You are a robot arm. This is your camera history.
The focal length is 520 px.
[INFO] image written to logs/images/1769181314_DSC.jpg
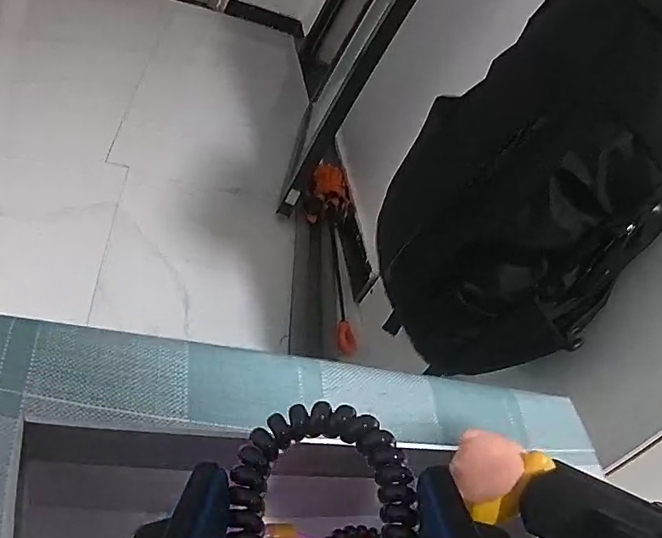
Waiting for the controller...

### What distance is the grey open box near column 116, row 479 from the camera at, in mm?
148

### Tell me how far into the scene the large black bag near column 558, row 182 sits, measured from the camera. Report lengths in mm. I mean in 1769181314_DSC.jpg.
407

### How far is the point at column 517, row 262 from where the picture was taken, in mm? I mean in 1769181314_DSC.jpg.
456

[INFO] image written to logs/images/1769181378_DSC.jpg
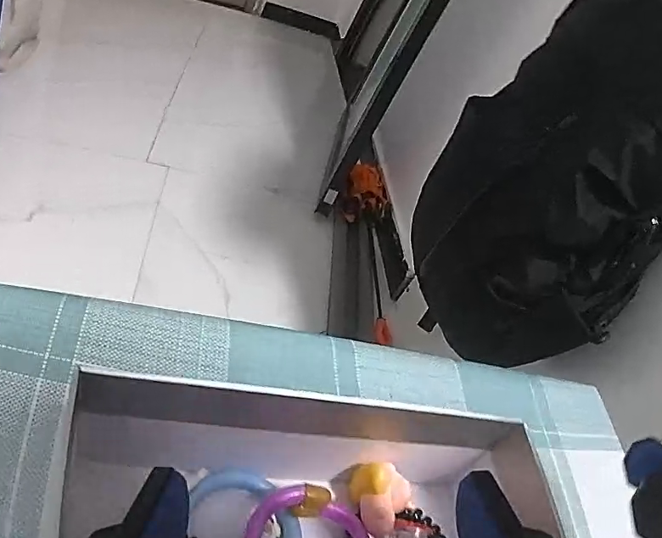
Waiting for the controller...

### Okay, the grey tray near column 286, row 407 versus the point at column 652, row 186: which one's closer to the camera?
grey tray near column 286, row 407

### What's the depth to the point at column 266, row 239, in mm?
1013

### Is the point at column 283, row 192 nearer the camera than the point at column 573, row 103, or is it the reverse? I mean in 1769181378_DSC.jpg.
point at column 573, row 103

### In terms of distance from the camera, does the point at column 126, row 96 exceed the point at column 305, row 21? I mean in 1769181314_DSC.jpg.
no

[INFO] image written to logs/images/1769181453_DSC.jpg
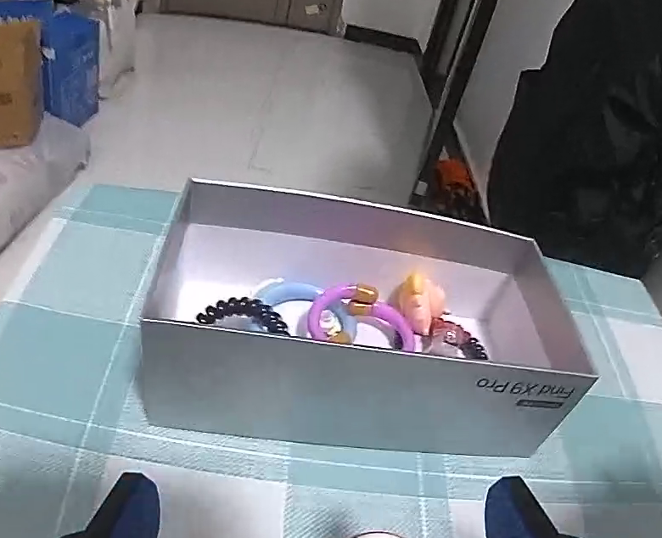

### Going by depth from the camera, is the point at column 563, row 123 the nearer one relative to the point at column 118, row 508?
no

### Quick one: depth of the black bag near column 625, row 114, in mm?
436

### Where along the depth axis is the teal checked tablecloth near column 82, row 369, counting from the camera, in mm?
214

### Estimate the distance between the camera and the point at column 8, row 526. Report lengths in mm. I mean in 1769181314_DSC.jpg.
97

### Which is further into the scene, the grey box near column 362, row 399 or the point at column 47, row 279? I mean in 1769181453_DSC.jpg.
point at column 47, row 279

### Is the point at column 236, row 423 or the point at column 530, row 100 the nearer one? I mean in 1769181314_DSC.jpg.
point at column 236, row 423

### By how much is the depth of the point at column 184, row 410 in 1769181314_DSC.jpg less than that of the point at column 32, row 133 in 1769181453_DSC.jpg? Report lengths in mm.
682

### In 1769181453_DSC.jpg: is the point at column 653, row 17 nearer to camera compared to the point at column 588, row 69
yes

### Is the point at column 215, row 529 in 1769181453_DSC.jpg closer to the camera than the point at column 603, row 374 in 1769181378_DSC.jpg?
yes

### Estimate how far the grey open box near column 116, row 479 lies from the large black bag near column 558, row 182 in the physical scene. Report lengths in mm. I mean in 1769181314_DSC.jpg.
393

